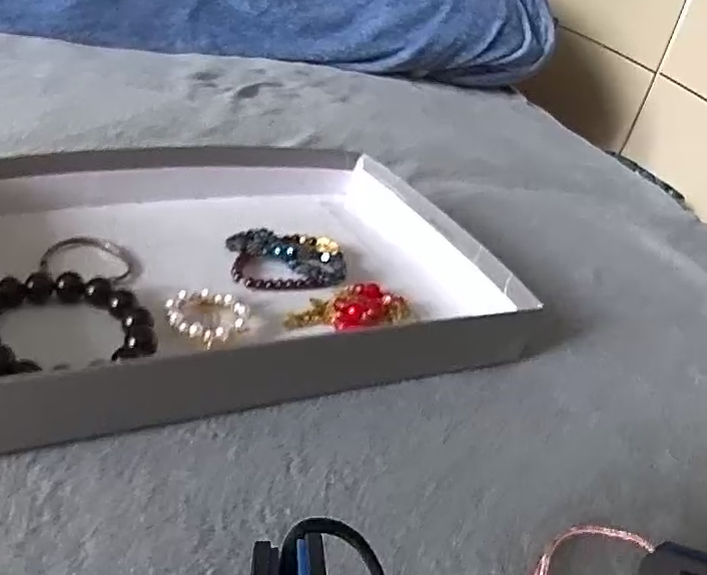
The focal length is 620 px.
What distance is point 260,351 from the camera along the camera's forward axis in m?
0.223

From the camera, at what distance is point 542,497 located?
0.253 metres

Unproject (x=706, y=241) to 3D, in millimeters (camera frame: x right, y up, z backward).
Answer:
(463, 80, -719)

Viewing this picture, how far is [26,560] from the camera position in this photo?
0.515ft

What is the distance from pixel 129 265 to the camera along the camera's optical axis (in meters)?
0.306

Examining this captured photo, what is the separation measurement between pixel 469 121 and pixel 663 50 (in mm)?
975

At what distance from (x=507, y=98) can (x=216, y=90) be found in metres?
0.664

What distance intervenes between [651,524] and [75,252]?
1.060 ft

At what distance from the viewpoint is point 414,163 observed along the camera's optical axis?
1.962 feet

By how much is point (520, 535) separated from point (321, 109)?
54.2 cm

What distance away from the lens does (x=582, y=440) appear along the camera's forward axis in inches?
11.73

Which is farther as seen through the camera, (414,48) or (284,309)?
(414,48)

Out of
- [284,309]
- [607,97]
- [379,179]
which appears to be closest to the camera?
[284,309]

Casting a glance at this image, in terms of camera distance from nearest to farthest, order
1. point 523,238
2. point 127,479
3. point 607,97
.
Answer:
point 127,479 → point 523,238 → point 607,97

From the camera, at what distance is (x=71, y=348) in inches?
9.48

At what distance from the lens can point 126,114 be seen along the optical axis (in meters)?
0.502

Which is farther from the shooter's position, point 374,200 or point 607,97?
point 607,97

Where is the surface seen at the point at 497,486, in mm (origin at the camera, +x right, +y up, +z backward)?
(63, -83, -250)

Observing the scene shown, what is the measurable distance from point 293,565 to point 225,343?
0.178 metres

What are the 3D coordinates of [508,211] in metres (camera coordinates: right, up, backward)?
(0.144, 0.074, -0.564)

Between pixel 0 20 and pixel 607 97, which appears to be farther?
pixel 607 97

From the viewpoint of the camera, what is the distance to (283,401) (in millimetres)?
251

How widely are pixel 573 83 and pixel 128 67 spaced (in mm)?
1448
